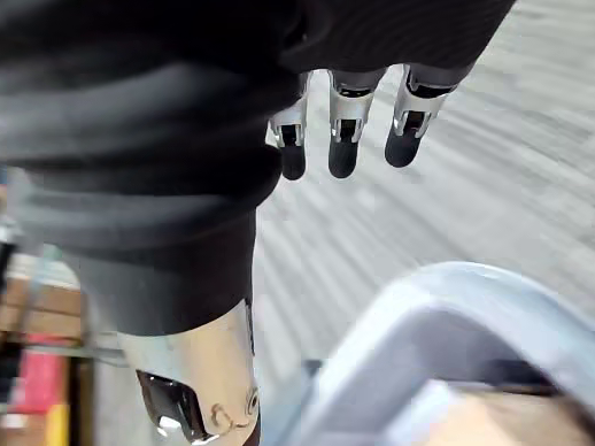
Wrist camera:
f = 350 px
- Give the depth of the spot at (561, 354) relative to the camera.
- 5 inches
- How far is the spot at (561, 354) to the spot at (242, 395)?
- 5 inches
- i need the depth for the spot at (512, 255)
- 25 inches
- Report the depth value at the spot at (308, 237).
- 43 inches
- From the camera's point of view, which is nearer: the spot at (378, 358) or the spot at (242, 395)?
- The spot at (242, 395)
